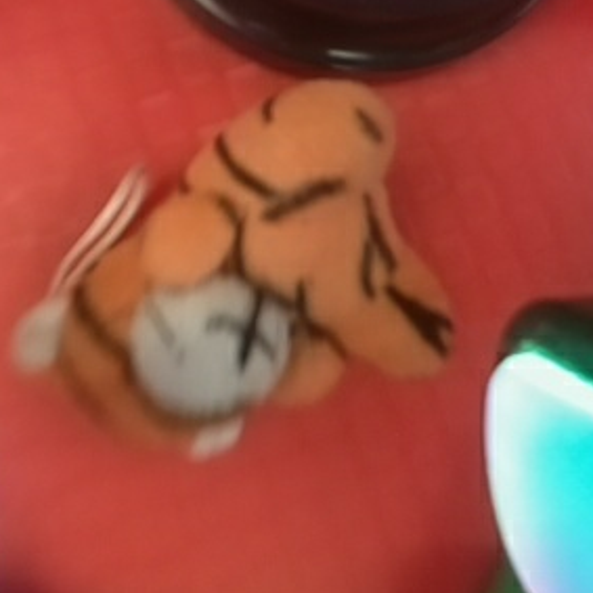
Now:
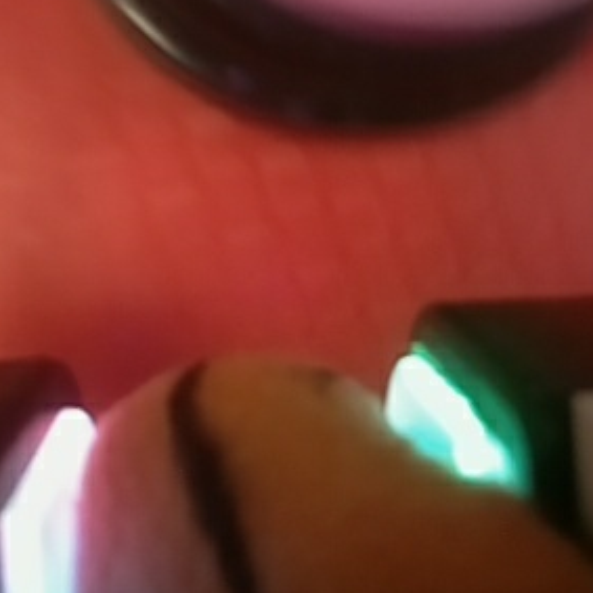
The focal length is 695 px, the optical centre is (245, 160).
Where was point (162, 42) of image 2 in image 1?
[207, 4]
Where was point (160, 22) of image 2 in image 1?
out of view
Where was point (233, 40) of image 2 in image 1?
out of view
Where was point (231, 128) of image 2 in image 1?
[260, 75]
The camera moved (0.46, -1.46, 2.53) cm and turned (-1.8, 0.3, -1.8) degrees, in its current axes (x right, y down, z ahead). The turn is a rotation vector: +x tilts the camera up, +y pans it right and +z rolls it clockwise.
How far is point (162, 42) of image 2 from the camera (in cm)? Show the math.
Match in image 1: (207, 4)
Lens distortion: small
Corrected for the turn = (207, 4) rotated by (1.8, -0.3, 1.8) degrees = (208, -20)
Parallax in y = -20 - 42 = -62 px
Pixels from centre = -20 - 160 = -180 px
Depth = (focal length × move down - pixels from centre × move ahead) / parallax = (695 × (-1.46) - (-180) × 2.53) / (-62) = (-1014.7 - (-455.4)) / (-62) = -559.3 / (-62) = 9.0 cm
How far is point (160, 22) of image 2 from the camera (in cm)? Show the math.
Match in image 1: out of view, so can't triangulate
Depth by eye ≈ 8.7 cm
